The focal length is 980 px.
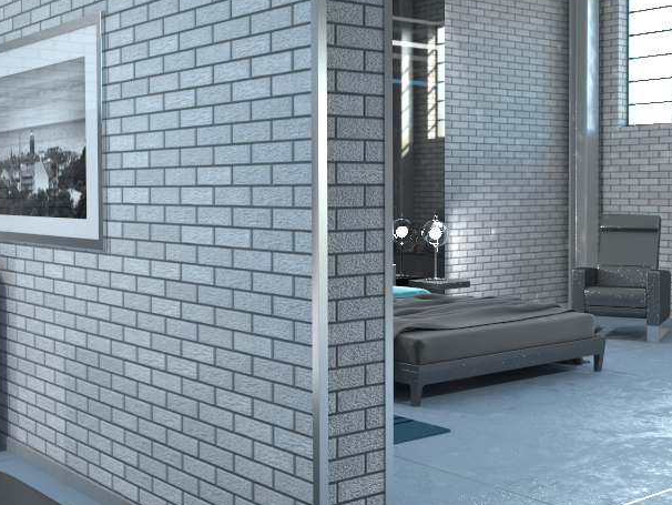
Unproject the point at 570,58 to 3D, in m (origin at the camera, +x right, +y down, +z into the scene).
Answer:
(2.56, -2.12, 10.76)

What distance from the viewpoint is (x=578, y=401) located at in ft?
20.8

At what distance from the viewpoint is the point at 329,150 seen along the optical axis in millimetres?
3045

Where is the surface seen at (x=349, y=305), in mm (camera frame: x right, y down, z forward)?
(43, 168, 3128)

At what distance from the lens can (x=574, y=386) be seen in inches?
267

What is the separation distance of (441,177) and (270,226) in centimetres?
643

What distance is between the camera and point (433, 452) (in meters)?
5.12

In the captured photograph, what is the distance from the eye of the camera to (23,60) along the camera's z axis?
15.6 feet

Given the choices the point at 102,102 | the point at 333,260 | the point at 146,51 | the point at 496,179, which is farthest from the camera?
the point at 496,179

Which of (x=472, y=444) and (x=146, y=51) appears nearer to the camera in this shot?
(x=146, y=51)

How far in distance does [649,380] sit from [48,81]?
465 cm

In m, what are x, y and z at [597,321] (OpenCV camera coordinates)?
(2.64, 0.69, 10.05)

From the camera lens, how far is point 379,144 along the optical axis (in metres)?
3.18

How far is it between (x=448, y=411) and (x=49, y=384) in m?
2.49

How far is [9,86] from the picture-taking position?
4.91 m

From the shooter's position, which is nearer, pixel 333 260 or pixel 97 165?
pixel 333 260

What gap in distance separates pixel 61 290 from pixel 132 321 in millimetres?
706

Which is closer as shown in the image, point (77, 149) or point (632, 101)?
point (77, 149)

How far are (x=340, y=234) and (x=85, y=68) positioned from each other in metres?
1.75

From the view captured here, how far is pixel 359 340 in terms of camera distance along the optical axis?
3.16m

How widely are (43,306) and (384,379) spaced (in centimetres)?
216

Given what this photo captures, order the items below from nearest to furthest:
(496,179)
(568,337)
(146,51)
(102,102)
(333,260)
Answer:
(333,260), (146,51), (102,102), (568,337), (496,179)

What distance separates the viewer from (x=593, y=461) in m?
4.97
